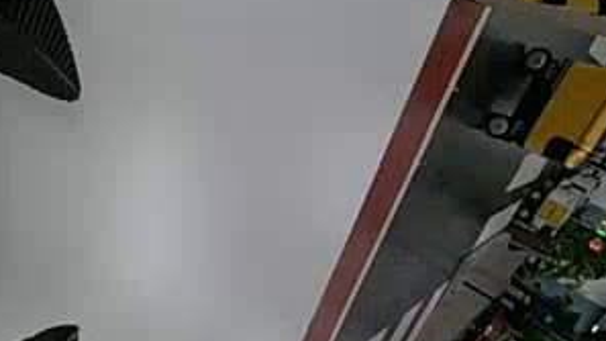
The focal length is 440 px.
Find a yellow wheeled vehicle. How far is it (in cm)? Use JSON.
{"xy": [553, 113], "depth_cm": 326.3}
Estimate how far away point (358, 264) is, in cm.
310.1
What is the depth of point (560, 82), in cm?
326.2
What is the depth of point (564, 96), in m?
3.22
